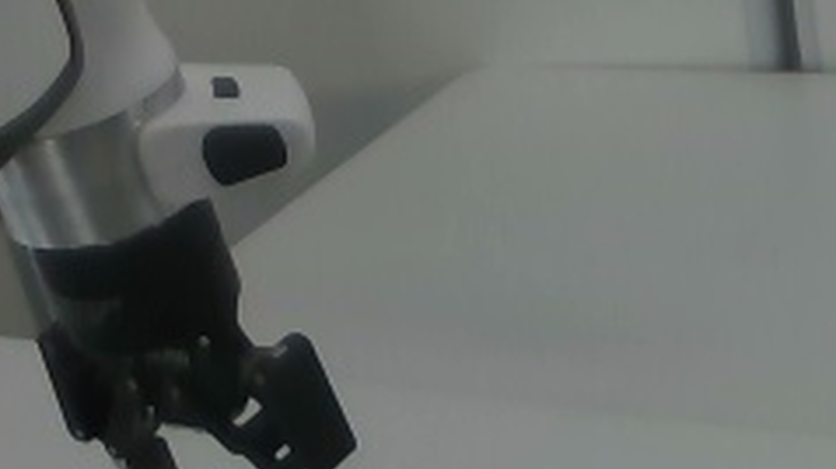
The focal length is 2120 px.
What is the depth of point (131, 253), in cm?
85.1
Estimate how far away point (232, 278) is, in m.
0.893
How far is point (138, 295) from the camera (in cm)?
85.9
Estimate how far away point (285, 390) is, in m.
0.876
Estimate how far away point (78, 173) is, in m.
0.820
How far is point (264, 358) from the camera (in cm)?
87.4
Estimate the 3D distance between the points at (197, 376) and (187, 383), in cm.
0.6
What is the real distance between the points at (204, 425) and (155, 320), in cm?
5.9
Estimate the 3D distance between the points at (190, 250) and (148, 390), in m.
0.085
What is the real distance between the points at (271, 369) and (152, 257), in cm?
6.5
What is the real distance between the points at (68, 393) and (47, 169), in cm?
16.1
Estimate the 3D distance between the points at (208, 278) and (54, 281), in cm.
6.2
